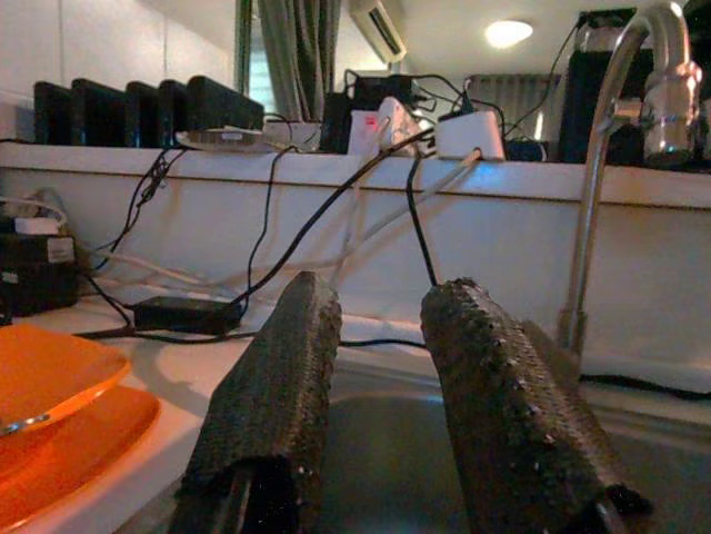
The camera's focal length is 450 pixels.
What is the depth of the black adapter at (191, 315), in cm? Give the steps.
Physical size ≈ 14.4 cm
Endpoints: (133, 312), (239, 318)
Size in the image = √((239 − 133)² + (318 − 312)²) = 106 px
Distance = focal length × physical size ÷ size in the image = 450 × 14.4 ÷ 106 = 61.1 cm
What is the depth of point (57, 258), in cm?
63.0
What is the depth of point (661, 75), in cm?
26.1
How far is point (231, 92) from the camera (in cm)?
71.0
